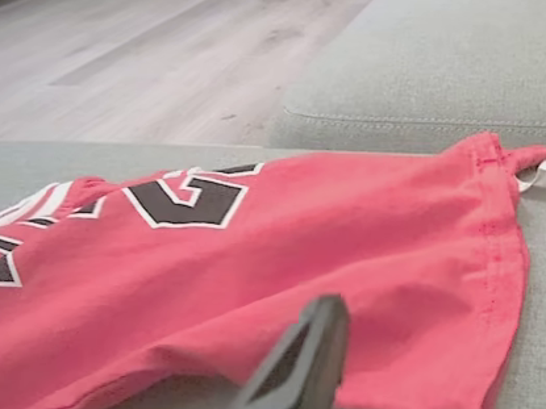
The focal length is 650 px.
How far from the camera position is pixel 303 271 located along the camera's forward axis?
0.291m

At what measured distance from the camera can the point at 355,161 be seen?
0.381m

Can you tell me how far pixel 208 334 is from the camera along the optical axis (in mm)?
241

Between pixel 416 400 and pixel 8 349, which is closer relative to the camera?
pixel 416 400

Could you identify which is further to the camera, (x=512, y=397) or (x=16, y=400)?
(x=16, y=400)

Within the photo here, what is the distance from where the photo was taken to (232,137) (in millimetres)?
1479

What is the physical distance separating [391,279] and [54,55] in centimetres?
205.8

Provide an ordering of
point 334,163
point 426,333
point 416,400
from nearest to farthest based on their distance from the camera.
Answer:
point 416,400
point 426,333
point 334,163

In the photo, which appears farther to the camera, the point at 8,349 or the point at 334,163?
the point at 334,163

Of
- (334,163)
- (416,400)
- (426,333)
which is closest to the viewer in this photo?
(416,400)

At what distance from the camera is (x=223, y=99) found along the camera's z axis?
5.566ft

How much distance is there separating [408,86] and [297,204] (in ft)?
1.166

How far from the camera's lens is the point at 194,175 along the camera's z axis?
1.111 ft

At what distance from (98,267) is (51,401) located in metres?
0.065

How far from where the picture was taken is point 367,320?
25.9 centimetres

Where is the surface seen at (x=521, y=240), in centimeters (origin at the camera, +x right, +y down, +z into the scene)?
(12.3, 1.7, 31.1)

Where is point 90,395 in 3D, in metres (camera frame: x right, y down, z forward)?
(-0.059, 0.064, 0.238)

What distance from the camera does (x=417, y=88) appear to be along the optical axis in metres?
0.626

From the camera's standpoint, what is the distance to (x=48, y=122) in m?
1.692

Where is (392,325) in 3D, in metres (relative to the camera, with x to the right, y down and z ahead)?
(0.047, 0.049, 0.261)

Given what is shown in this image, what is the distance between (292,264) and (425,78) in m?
0.400

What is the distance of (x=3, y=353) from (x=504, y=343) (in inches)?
7.47

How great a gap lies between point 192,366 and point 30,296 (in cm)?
9.2
